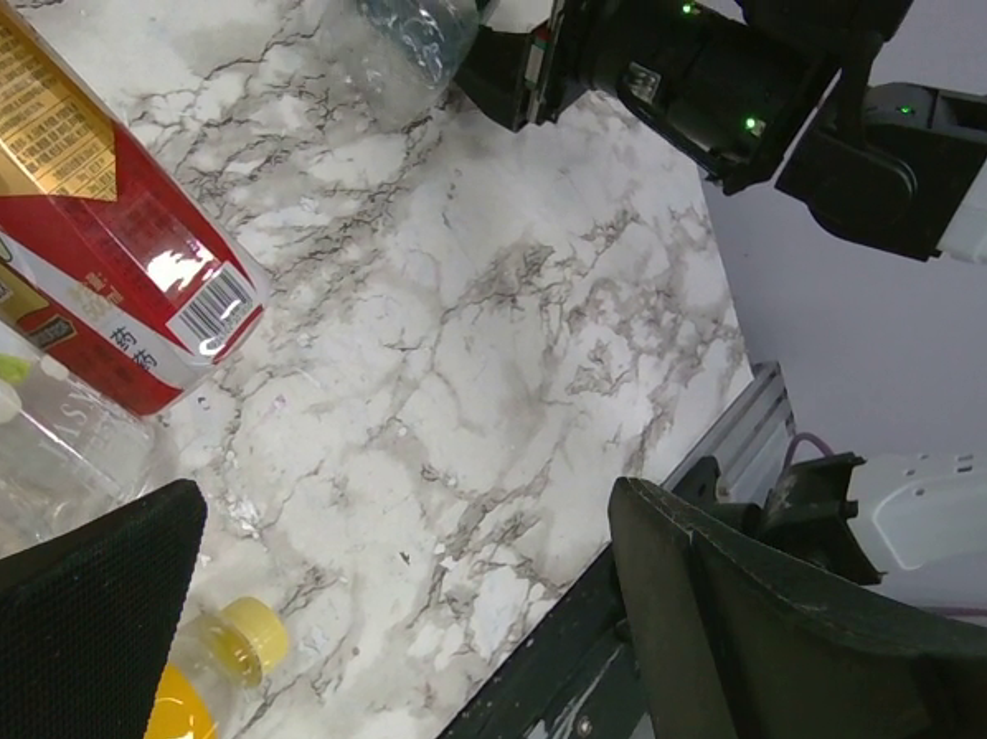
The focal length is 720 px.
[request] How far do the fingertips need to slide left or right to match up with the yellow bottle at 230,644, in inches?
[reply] 2.7 inches to the left or so.
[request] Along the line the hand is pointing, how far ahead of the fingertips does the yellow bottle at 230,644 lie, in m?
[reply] 0.020 meters along the approach axis.
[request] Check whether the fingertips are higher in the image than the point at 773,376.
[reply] No.
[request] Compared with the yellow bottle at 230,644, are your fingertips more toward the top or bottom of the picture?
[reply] The fingertips are nearer the top of the picture than the yellow bottle at 230,644.
